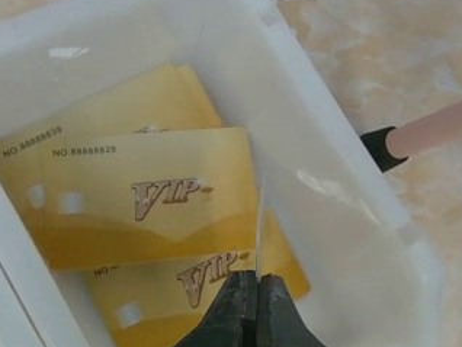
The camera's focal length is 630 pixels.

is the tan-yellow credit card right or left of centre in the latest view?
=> left
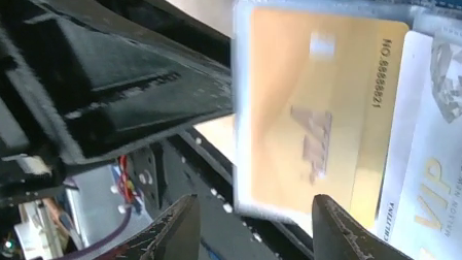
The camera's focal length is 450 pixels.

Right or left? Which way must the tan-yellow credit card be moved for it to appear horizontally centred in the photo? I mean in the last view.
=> left
